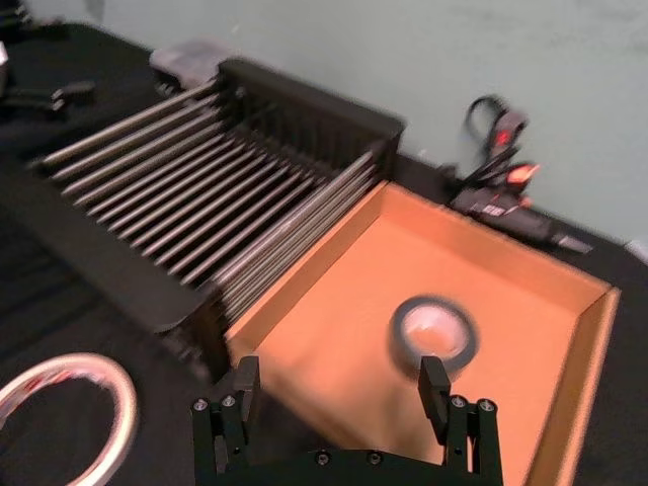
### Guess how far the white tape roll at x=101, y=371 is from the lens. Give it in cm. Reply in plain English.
Depth: 26.3 cm.

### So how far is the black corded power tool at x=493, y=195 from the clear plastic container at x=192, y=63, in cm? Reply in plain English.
They're about 40.0 cm apart.

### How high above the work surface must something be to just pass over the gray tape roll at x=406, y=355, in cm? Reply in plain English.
Its top is 3.2 cm up.

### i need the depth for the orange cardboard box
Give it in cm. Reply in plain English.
Around 29.8 cm.

